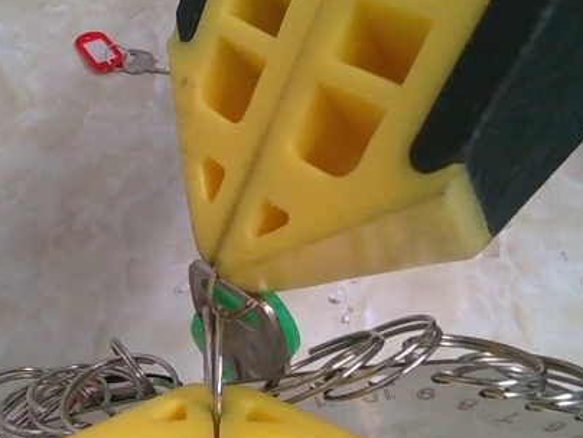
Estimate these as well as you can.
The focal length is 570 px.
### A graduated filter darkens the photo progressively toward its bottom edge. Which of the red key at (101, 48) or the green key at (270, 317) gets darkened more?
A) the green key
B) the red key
A) the green key

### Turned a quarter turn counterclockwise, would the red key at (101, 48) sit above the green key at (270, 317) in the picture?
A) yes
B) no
B) no

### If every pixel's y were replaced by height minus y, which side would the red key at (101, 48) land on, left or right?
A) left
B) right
A) left

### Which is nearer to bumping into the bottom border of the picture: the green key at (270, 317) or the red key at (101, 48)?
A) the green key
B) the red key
A) the green key

